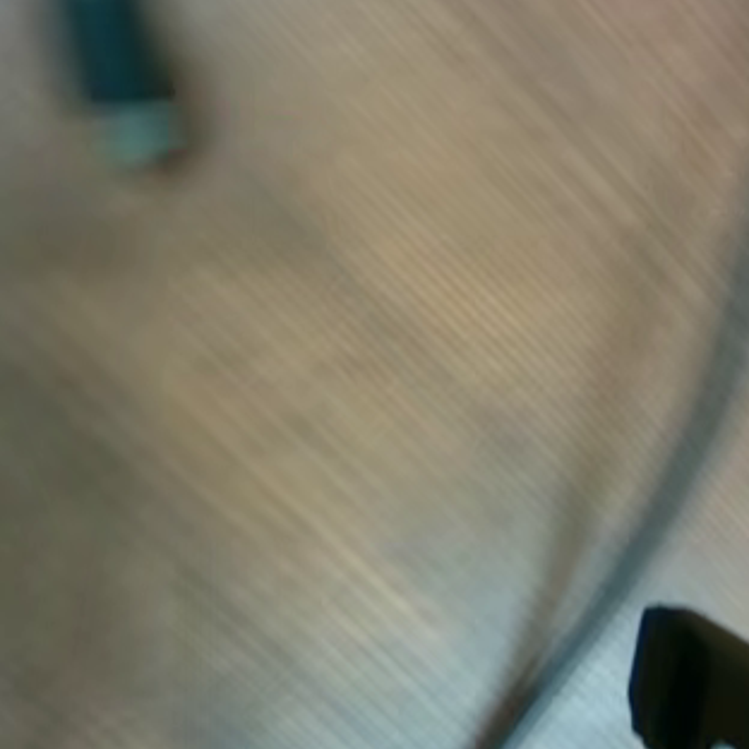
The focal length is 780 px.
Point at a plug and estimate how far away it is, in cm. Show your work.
Location: (111, 49)
Endpoints: (74, 58), (149, 33)
Size in the image = √((149 - 74)² + (58 - 33)²) = 79 px
Physical size ≈ 1.5 cm
Distance from the camera = focal length · physical size / size in the image = 780 · 1.5 / 79 = 14.8 cm
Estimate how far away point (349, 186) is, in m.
0.156
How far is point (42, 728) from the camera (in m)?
0.168
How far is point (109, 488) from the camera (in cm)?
16.1
